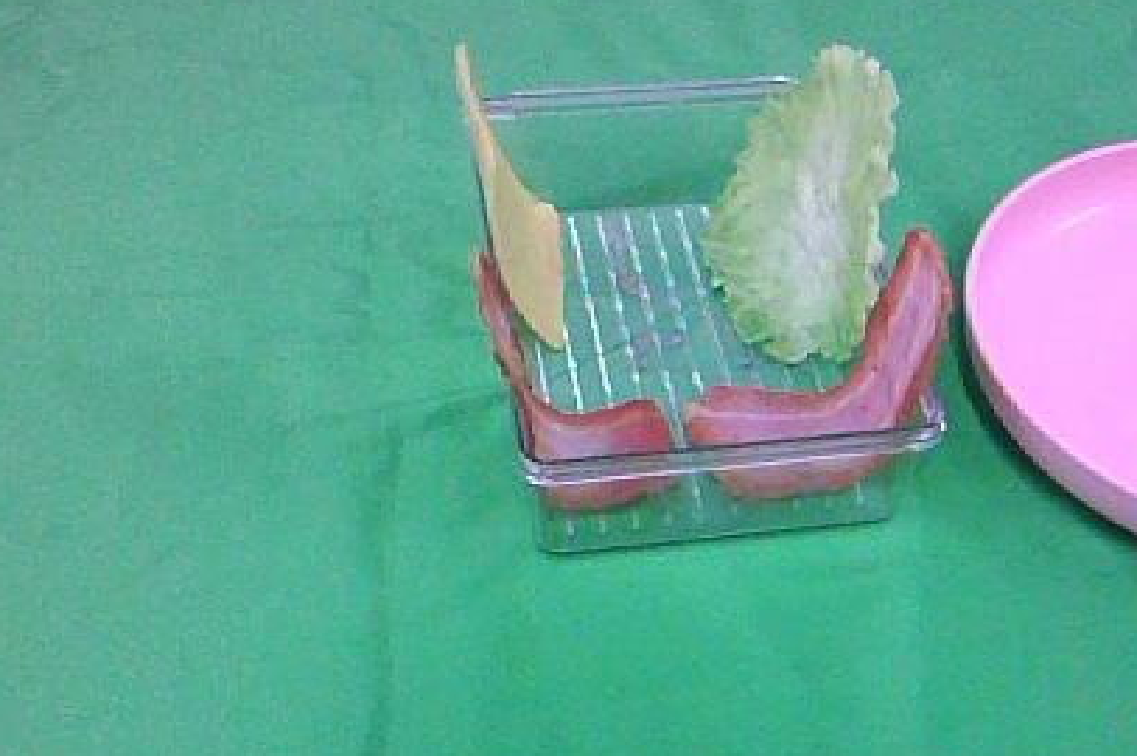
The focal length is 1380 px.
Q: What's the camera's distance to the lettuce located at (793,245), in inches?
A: 19.4 in.
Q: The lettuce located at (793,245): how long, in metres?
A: 0.110 m.
